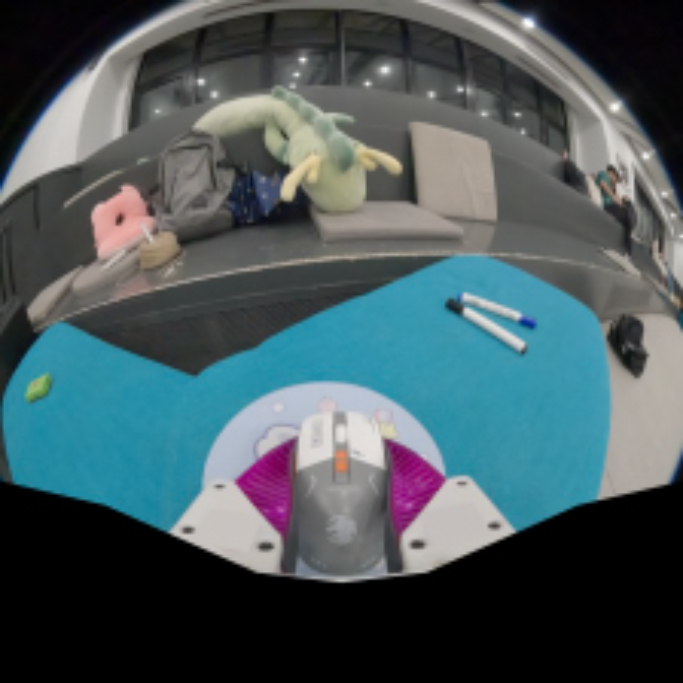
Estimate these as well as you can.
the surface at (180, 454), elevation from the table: 0.0 centimetres
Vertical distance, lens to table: 20.7 centimetres
